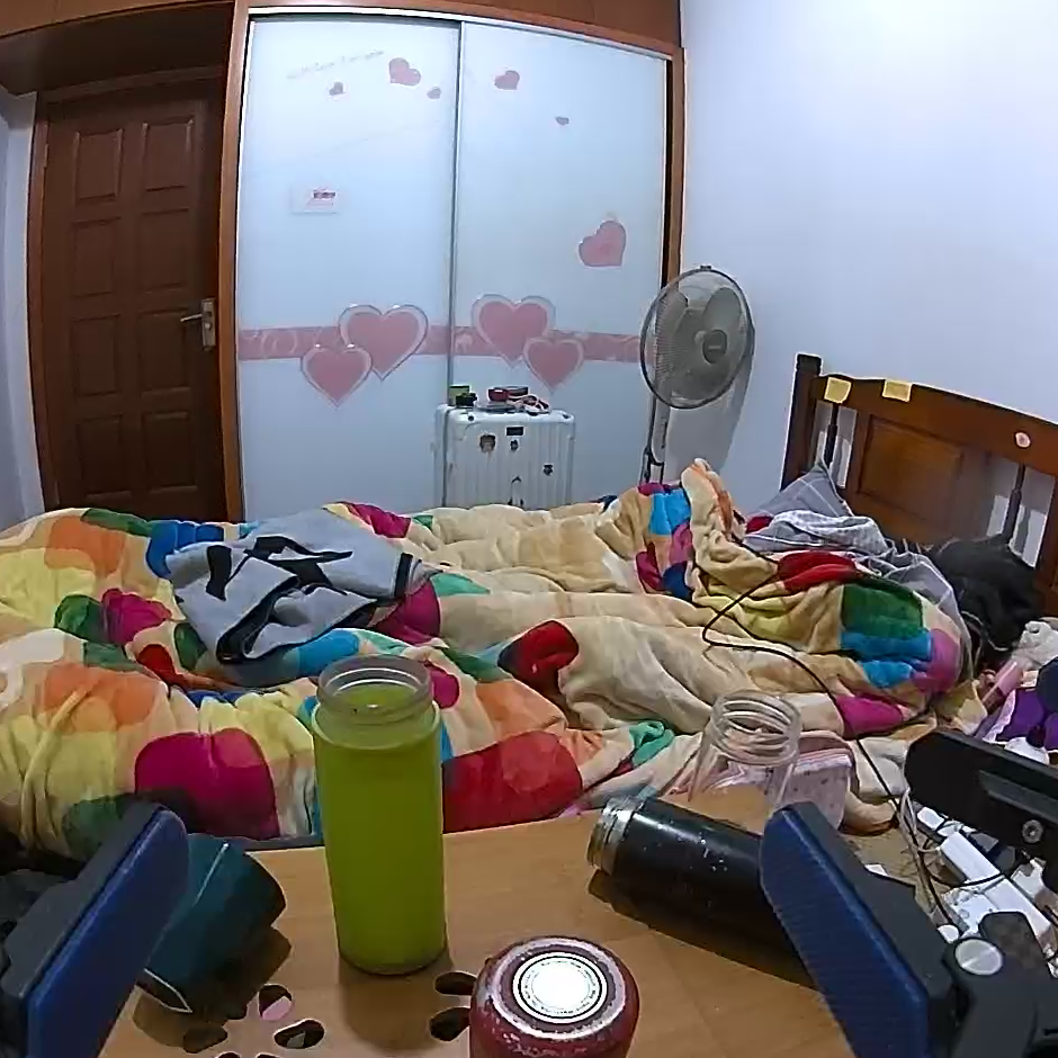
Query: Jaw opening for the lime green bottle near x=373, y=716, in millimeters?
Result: 59 mm.
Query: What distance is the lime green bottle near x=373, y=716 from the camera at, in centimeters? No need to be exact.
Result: 30 cm.
